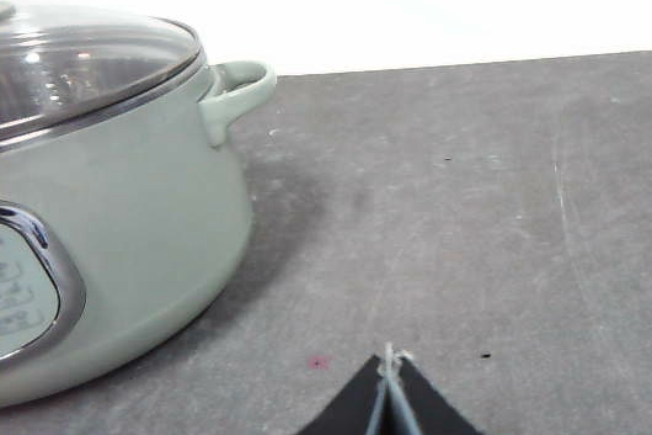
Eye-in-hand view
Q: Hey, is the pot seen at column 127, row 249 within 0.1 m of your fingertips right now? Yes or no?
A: no
